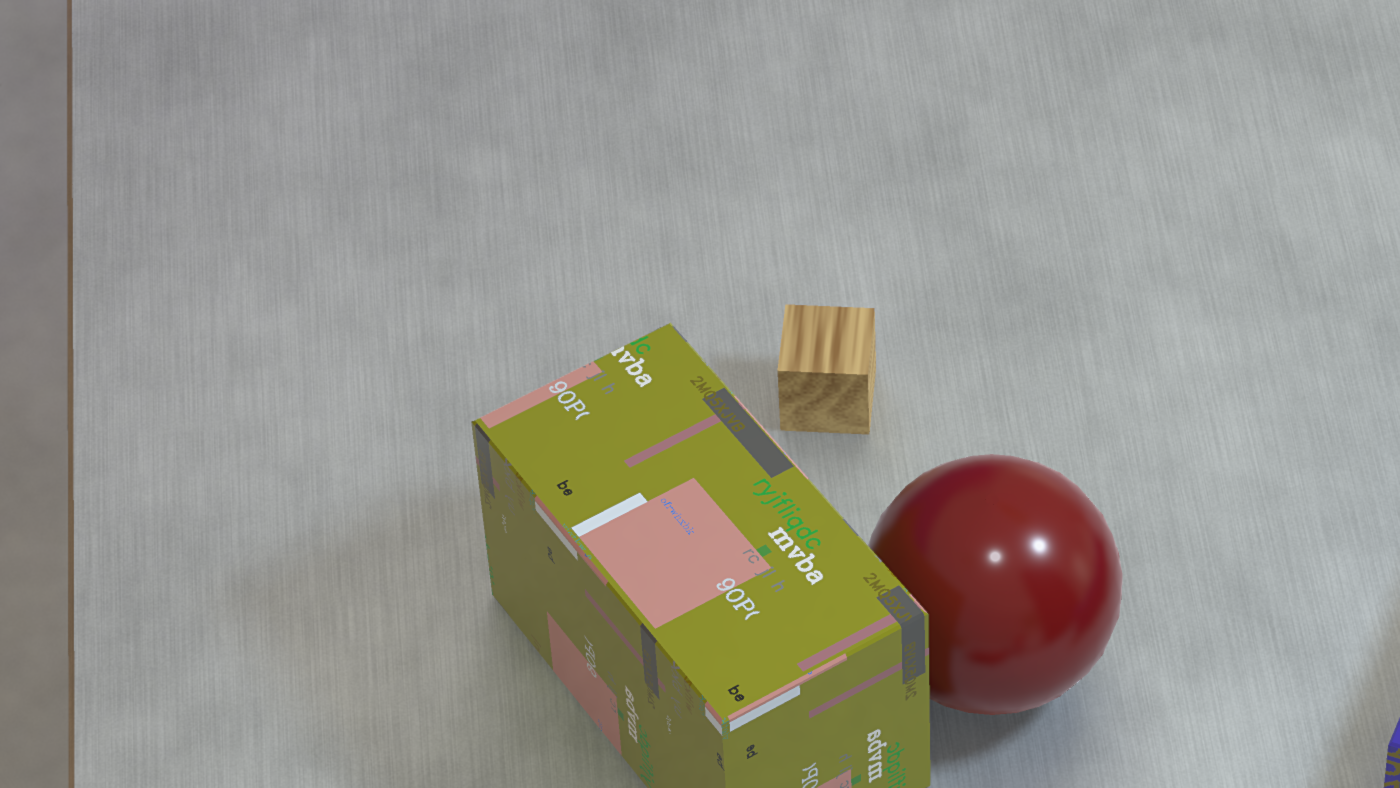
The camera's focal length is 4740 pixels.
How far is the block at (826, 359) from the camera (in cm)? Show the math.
Physical span ≈ 3.7 cm
Edge pixels: (823, 432), (829, 306)
Apparent span = √((829 - 823)² + (432 - 306)²) = 126 px
Distance = focal length × physical span / apparent span = 4740 × 3.7 / 126 = 139.2 cm
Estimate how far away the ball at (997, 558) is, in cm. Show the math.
Physical span ≈ 7.0 cm
Edge pixels: (958, 459), (1053, 699)
Apparent span = √((1053 - 958)² + (699 - 459)²) = 258 px
Distance = focal length × physical span / apparent span = 4740 × 7.0 / 258 = 128.6 cm
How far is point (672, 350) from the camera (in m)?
1.305
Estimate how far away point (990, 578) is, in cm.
126.1
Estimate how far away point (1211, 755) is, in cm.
129.9
